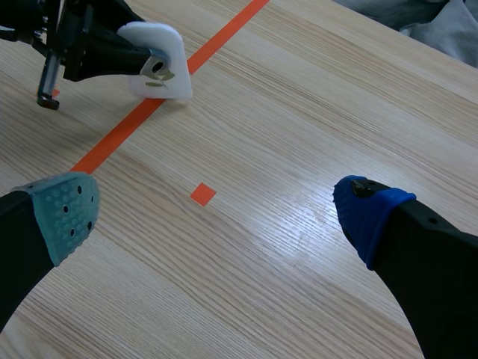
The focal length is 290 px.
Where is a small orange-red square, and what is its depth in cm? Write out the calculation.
Position in the image: (203, 194)
Opposite edges: (197, 202), (208, 187)
Apparent span = √((208 − 197)² + (202 − 187)²) = 19 px
True span ≈ 2.0 cm
Depth = focal length × true span ÷ apparent span = 290 × 2.0 ÷ 19 = 30.5 cm
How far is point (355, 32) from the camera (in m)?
0.452
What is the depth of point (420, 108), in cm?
40.0
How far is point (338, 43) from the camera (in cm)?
43.6
